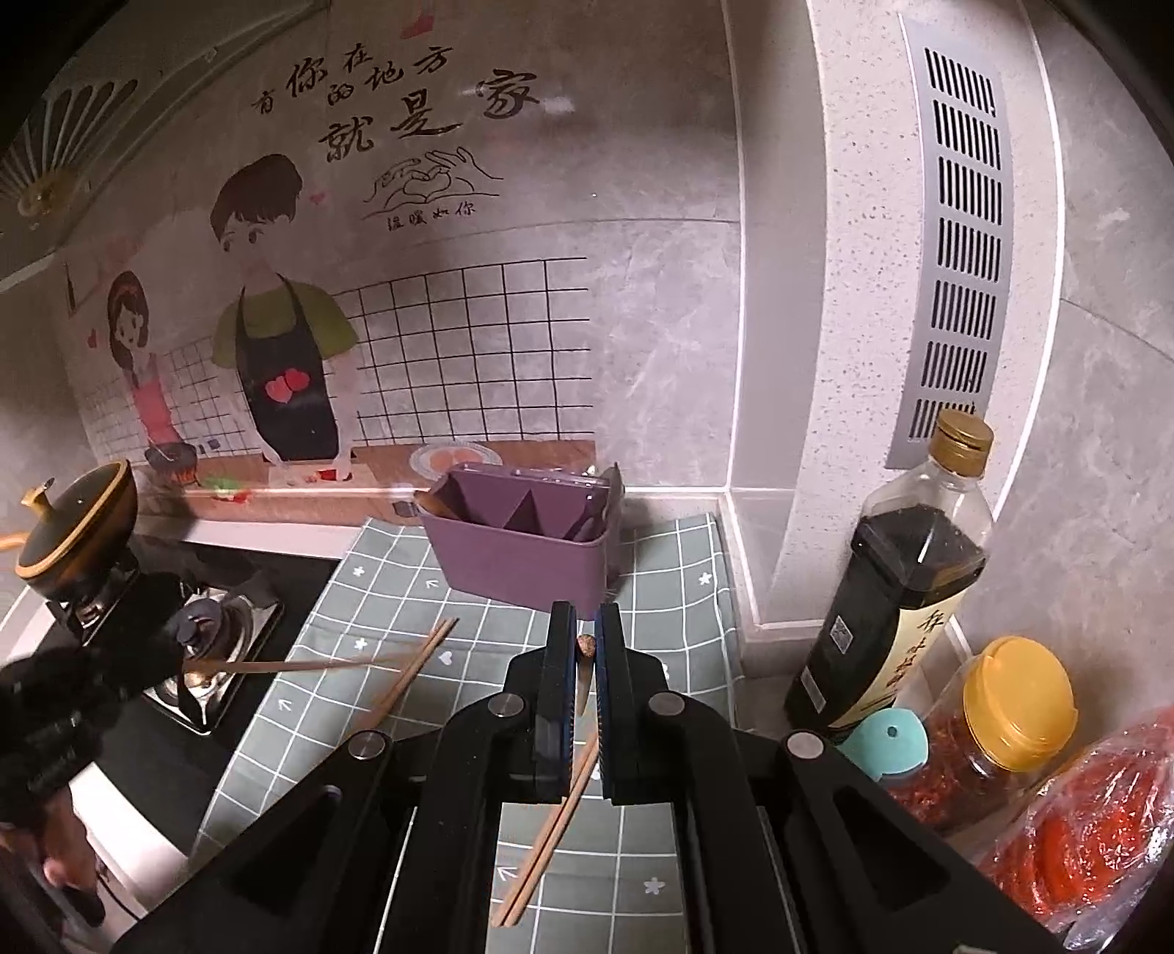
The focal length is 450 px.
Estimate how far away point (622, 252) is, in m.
0.368
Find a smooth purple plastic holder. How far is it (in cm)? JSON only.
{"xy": [519, 568], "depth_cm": 40.9}
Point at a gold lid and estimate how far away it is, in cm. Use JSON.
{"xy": [960, 445], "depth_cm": 15.8}
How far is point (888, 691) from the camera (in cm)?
24.0
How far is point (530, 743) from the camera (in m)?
0.073
